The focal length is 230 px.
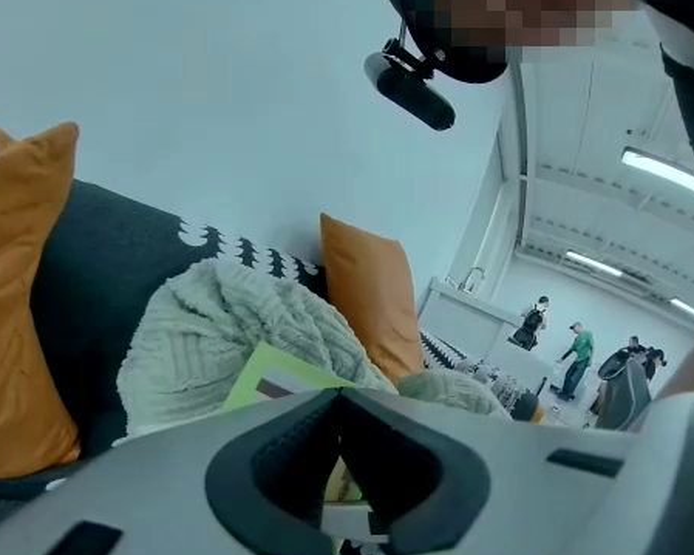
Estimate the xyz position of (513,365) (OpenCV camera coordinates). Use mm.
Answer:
(791, 418, 950)

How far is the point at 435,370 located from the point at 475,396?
0.302 ft

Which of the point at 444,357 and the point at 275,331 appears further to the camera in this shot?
the point at 444,357

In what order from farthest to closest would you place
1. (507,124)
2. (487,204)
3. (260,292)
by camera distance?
(487,204), (507,124), (260,292)

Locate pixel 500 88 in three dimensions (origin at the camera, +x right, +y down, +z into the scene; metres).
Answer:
(1.122, -1.355, 1.246)

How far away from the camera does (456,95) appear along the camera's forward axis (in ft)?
2.733

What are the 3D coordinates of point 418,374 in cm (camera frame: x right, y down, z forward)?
(13.0, 17.8, 40.3)

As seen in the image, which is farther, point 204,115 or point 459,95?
point 459,95

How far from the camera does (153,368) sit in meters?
0.199

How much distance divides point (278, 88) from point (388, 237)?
56.0 centimetres

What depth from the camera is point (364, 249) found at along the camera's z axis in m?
0.519

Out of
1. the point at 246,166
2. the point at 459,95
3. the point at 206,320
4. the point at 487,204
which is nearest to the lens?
the point at 206,320

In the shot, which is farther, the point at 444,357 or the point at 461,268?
the point at 461,268

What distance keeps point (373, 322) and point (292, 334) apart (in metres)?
0.249

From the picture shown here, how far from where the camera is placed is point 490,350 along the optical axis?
40.25 inches

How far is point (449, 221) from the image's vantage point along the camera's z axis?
116.9cm

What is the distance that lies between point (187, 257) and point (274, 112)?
31.4cm

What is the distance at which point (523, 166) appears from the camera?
8.171 ft

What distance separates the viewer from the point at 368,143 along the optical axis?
580 mm

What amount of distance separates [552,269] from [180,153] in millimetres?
5916

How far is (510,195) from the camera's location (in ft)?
8.872

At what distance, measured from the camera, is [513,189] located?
269.8cm

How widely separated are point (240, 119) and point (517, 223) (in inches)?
198.94
